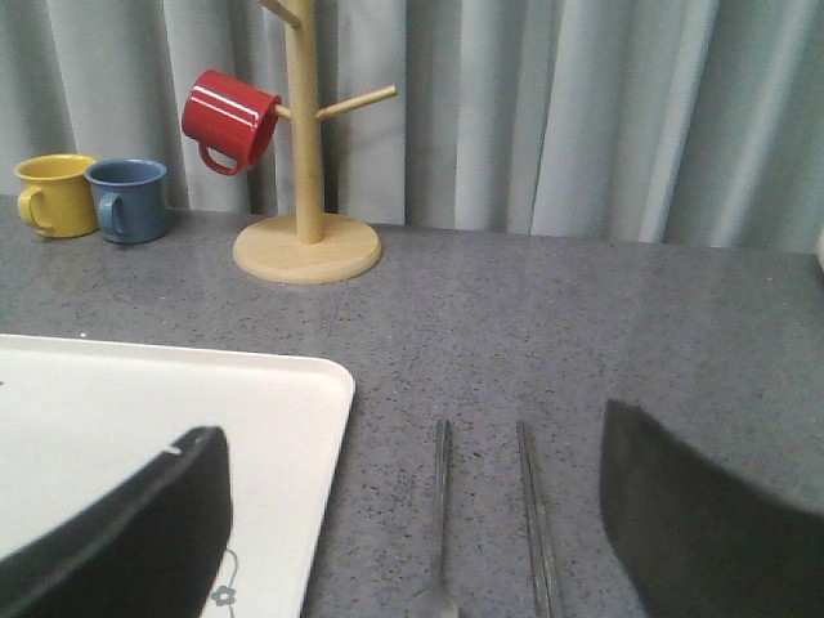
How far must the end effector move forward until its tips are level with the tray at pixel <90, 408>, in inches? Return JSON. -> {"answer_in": 10.9}
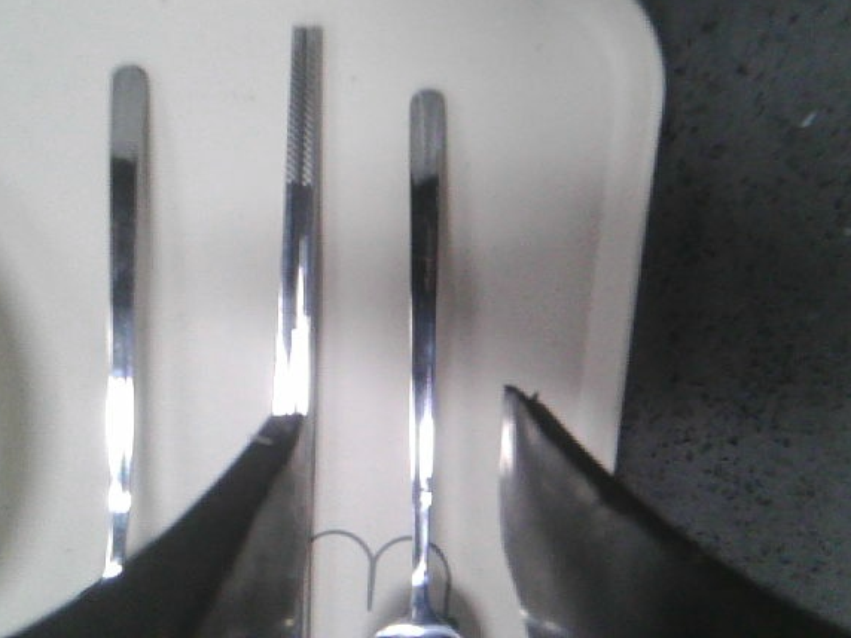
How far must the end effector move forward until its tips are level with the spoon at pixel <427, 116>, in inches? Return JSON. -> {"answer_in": 4.0}
